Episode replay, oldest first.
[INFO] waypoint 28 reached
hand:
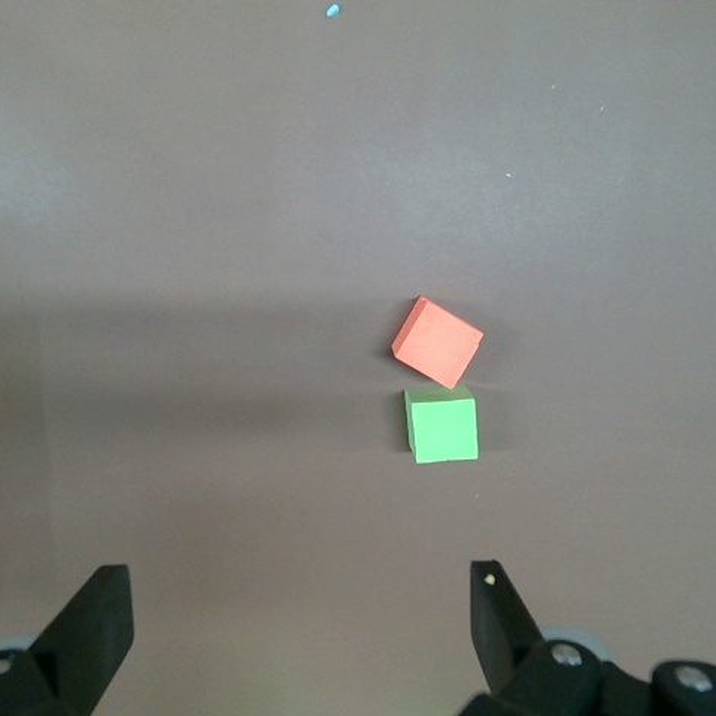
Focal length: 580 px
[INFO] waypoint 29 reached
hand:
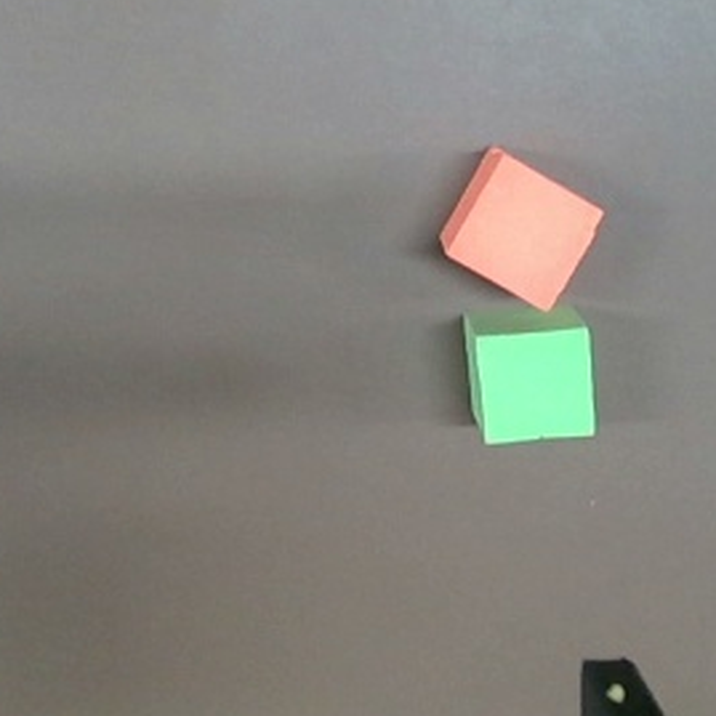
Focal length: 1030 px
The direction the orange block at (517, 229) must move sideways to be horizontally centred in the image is left.
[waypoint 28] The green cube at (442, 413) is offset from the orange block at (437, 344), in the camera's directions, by 0.006 metres to the right, 0.064 metres down and 0.013 metres forward.
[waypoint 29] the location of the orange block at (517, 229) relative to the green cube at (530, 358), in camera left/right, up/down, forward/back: 0.009 metres to the left, 0.065 metres up and 0.015 metres back
